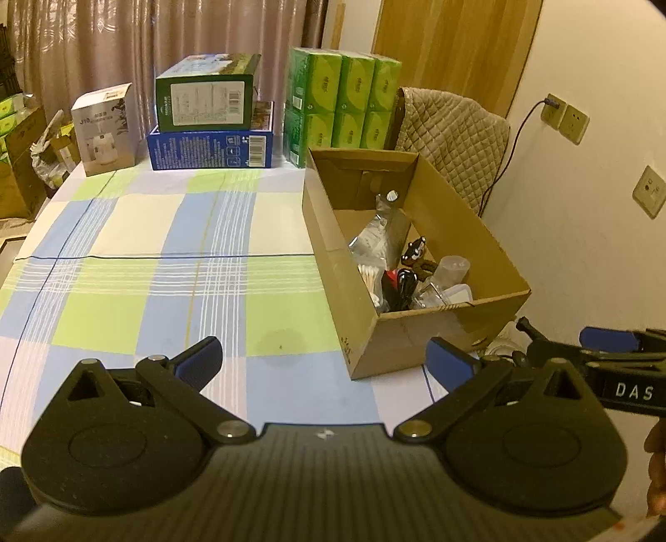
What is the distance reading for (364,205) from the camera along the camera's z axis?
588 mm

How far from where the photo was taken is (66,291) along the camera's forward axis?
1.194ft

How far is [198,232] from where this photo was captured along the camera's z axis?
19.55 inches

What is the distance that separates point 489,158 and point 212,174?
818 millimetres

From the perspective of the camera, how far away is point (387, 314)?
0.266 metres

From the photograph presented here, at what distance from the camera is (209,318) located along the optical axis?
0.388 m

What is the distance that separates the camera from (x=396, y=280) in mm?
416

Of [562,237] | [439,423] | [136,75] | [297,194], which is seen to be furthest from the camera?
[136,75]

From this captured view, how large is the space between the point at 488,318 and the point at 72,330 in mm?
547

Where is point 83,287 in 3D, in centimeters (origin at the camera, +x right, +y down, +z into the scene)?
(-37.7, 3.6, 37.7)

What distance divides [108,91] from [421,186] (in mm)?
710

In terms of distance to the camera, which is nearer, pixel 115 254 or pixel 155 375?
pixel 155 375

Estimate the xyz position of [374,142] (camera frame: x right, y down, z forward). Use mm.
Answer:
(126, -306, 736)

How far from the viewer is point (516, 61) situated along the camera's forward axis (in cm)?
67.0

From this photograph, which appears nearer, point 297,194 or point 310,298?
point 310,298

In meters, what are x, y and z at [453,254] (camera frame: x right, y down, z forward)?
(0.207, -0.016, 0.468)

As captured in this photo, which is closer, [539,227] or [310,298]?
[310,298]

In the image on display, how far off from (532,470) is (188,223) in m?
0.558

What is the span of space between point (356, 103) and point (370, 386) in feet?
1.886

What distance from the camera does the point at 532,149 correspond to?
2.435 feet

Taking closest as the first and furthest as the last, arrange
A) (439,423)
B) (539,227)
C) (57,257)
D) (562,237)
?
(439,423) < (57,257) < (562,237) < (539,227)

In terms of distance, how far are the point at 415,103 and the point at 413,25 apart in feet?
0.727

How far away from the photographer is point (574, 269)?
0.634 m
